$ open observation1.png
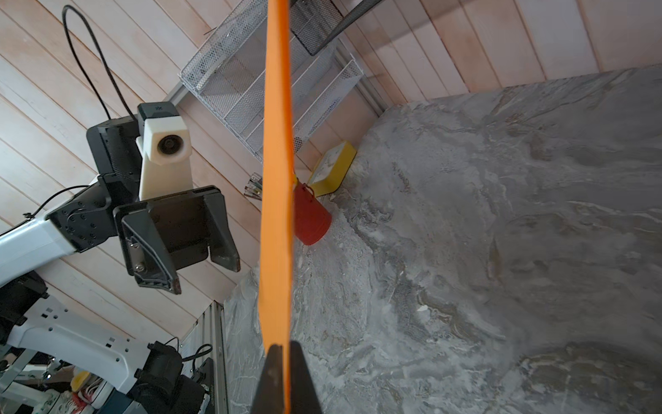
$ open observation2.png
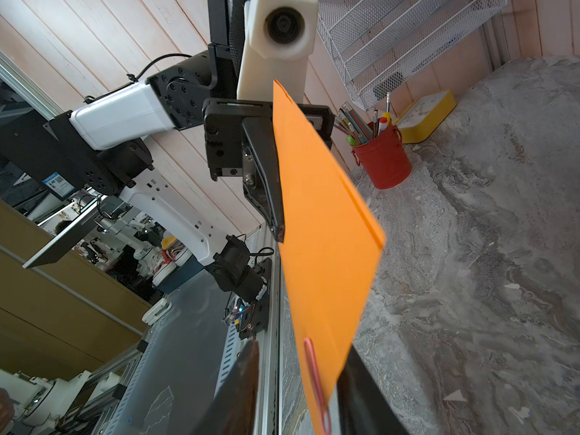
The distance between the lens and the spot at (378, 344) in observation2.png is 326 mm.
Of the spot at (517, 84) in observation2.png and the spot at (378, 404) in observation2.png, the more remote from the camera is the spot at (517, 84) in observation2.png.
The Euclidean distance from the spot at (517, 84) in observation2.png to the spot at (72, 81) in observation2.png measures 1046 mm.
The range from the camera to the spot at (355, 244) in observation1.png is 546 mm.
